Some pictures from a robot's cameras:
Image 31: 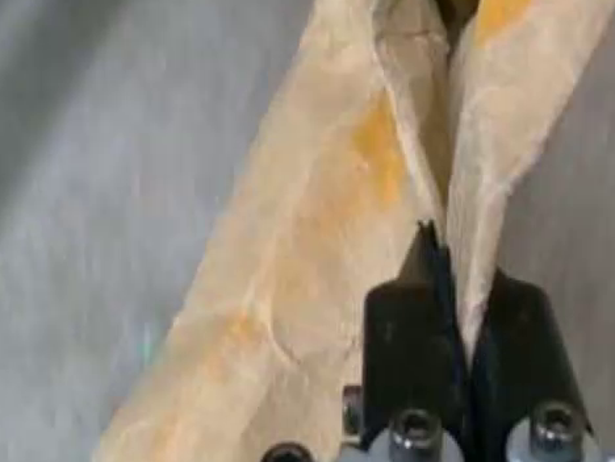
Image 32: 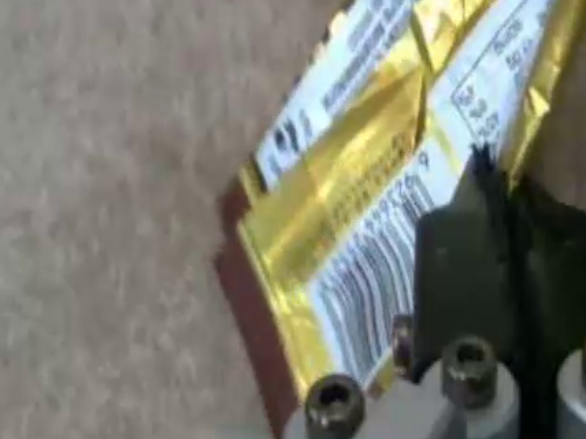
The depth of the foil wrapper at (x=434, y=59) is 5.2 inches.
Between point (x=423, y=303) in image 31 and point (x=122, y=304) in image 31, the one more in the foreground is point (x=423, y=303) in image 31.
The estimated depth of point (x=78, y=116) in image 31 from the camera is 17.5 inches.
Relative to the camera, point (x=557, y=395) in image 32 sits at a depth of 3.4 inches.
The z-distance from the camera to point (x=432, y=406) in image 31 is 3.8 inches.
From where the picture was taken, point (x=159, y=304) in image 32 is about 7.2 inches away.
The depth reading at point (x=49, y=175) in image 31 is 17.0 inches.
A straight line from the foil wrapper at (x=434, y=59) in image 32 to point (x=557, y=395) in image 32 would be 2.4 inches long.
